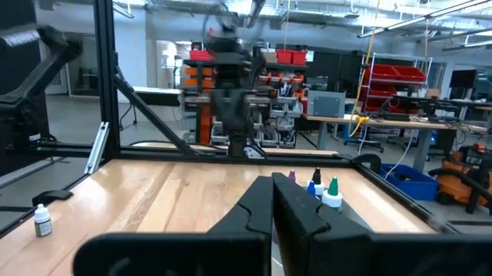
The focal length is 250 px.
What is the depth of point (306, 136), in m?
3.57
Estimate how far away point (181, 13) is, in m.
4.52
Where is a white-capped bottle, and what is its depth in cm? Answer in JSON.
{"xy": [41, 214], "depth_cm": 36.4}
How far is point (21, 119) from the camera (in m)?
0.66
